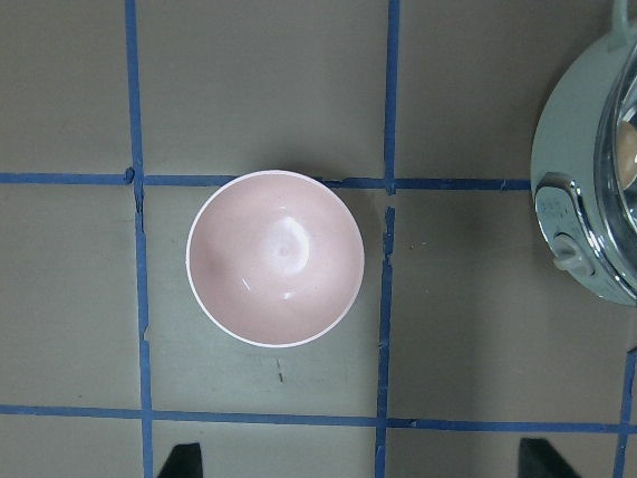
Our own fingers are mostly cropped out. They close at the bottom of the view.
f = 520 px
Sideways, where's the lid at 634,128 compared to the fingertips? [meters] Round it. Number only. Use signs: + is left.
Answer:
-0.24
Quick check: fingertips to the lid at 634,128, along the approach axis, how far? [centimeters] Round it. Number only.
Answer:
27
